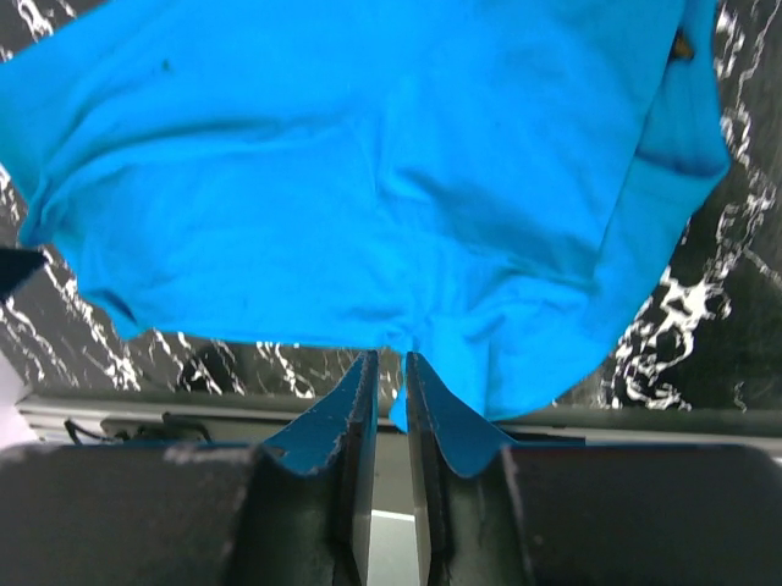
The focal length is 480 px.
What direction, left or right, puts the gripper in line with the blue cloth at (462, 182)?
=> Right
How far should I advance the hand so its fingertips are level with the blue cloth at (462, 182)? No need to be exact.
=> 19 centimeters
